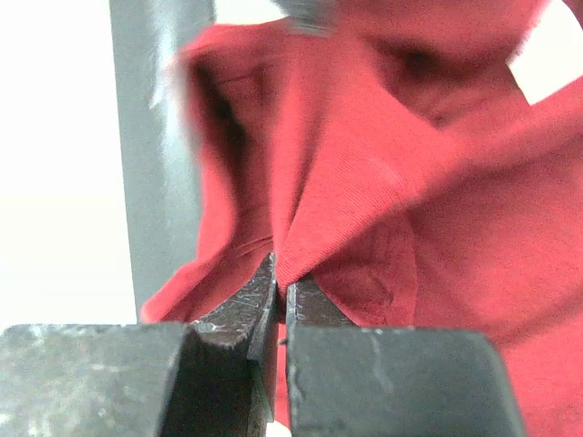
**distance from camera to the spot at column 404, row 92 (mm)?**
Maybe 162 millimeters.

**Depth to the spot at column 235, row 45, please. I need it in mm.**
The spot at column 235, row 45 sits about 160 millimeters away.

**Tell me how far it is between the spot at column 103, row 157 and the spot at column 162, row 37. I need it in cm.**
It's about 12.8 centimeters.

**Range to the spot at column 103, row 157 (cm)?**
It's 34.2 centimeters away.

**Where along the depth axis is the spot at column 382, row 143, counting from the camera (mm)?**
119 millimeters.

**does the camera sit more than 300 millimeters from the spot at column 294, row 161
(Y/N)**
N.

